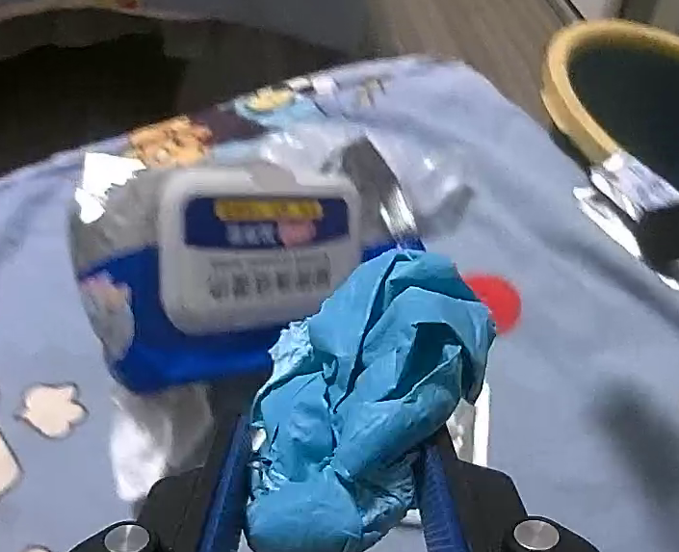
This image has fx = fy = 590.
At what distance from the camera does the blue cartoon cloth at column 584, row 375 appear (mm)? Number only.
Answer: 262
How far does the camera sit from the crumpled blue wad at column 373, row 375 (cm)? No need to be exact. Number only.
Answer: 11
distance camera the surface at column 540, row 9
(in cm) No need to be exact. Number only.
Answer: 103
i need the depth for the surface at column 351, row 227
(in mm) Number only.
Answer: 265
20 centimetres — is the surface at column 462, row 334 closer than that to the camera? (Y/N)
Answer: Y.
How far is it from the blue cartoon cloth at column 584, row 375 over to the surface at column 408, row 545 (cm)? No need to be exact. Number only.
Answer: 12
